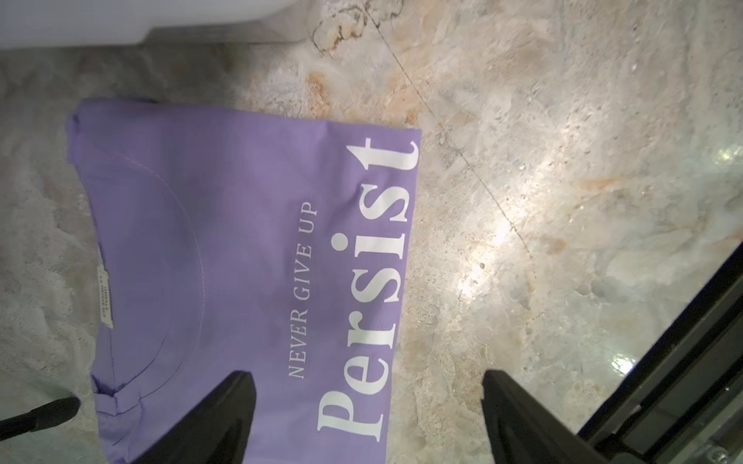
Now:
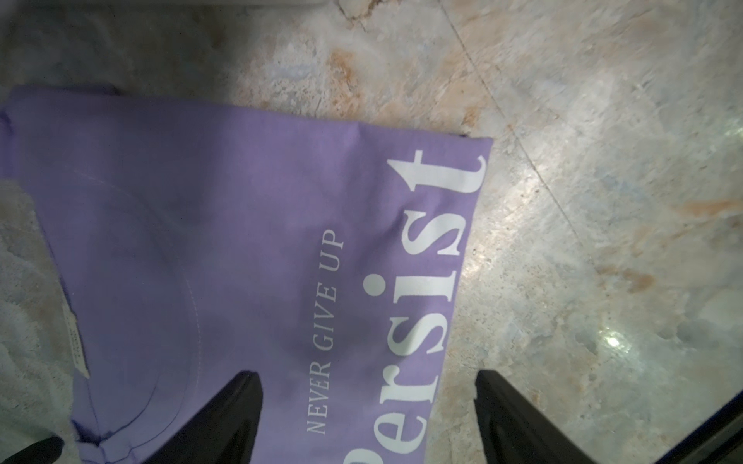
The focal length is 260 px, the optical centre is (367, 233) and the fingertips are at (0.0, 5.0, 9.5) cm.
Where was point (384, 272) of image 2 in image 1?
[347, 231]
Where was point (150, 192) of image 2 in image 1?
[174, 174]
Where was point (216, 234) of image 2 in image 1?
[221, 206]
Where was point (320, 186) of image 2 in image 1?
[300, 169]
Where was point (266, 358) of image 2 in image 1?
[256, 310]
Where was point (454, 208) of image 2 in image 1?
[398, 182]
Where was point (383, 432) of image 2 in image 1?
[351, 374]
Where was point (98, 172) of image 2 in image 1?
[139, 158]
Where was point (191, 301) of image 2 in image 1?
[199, 261]
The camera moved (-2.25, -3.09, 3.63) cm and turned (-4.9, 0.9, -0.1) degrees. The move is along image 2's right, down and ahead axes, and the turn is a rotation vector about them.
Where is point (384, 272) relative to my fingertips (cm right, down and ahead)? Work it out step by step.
Match in image 1: (347, 231)
Lens distortion: small
Without the rotation = (347, 231) rotated by (4.9, -0.9, 0.1) degrees = (343, 209)
Shift in y = 209 - 272 = -63 px
Pixels from centre = 209 - 233 = -24 px
Depth = (focal length × move down - pixels from centre × move ahead) / shift = (260 × (-3.09) - (-24) × 3.63) / (-63) = (-803.4 - (-87.12)) / (-63) = -716.28 / (-63) = 11.4 cm
Right of the camera = (x - centre x) × depth / focal length = (384 - 367) × 11.4 / 260 = 0.7 cm
Down from the camera = (y - centre y) × depth / focal length = (272 - 233) × 11.4 / 260 = 1.7 cm
Offset = (right, down, depth) - fingertips = (0.7, 1.7, 11.4) - (0.0, 5.0, 9.5) = (0.7, -3.3, 1.9) cm
Is that point where the fingertips would close? no
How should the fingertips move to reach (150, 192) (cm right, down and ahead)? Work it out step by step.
Match in image 1: (174, 174)
Lens distortion: small
Without the rotation = (174, 174) rotated by (4.9, -0.9, 0.1) degrees = (163, 149)
Shift in y = 149 - 192 = -43 px
Pixels from centre = 149 - 233 = -84 px
Depth = (focal length × move down - pixels from centre × move ahead) / shift = (260 × (-3.09) - (-84) × 3.63) / (-43) = (-803.4 - (-304.92)) / (-43) = -498.48 / (-43) = 11.6 cm
Right of the camera = (x - centre x) × depth / focal length = (150 - 367) × 11.6 / 260 = -9.7 cm
Down from the camera = (y - centre y) × depth / focal length = (192 - 233) × 11.6 / 260 = -1.8 cm
Offset = (right, down, depth) - fingertips = (-9.7, -1.8, 11.6) - (0.0, 5.0, 9.5) = (-9.7, -6.8, 2.1) cm
Is that point where the fingertips would close? no
